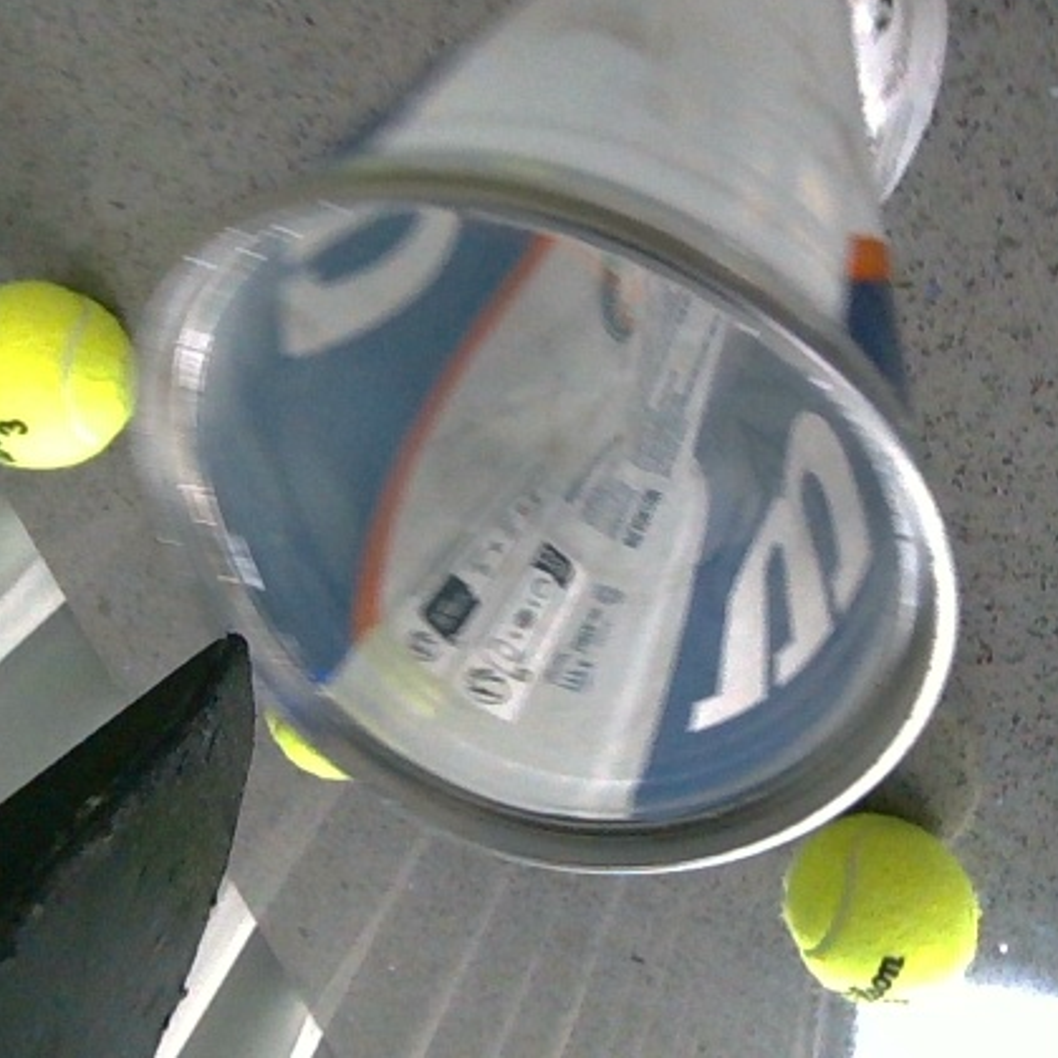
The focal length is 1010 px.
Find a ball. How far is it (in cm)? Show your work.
Pixel: (31, 364)
Edges: (32, 281), (32, 468)
Apparent size = 468 - 281 = 187 px
Real size ≈ 6.8 cm
Distance = focal length · real size / apparent size = 1010 · 6.8 / 187 = 36.7 cm
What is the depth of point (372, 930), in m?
0.596
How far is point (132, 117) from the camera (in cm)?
34.1
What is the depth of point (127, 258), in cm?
37.6
